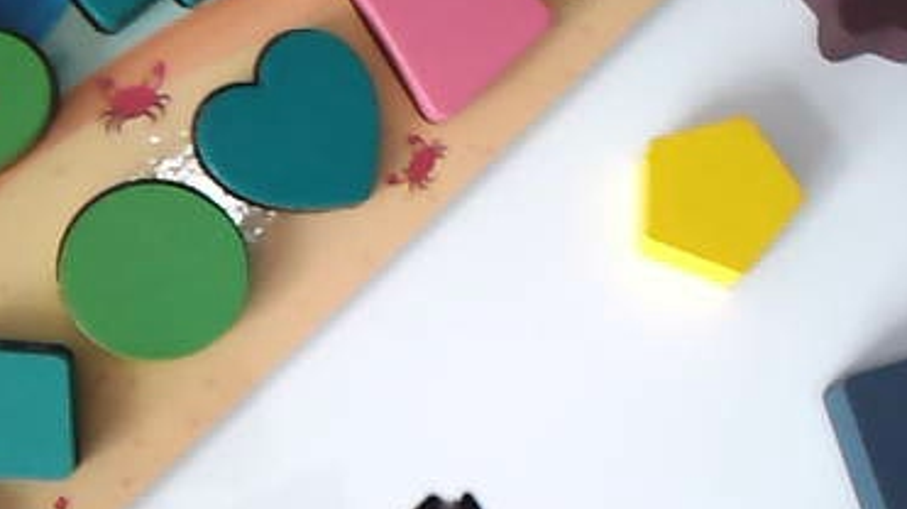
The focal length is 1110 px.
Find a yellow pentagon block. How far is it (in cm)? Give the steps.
Pixel: (722, 194)
Endpoints: (652, 255), (766, 141)
Apparent size = √((766 - 652)² + (255 - 141)²) = 161 px
Actual size ≈ 3.8 cm
Depth = focal length · actual size / apparent size = 1110 · 3.8 / 161 = 26.2 cm
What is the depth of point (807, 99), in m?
0.275
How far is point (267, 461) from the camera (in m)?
0.244
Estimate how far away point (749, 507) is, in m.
0.252
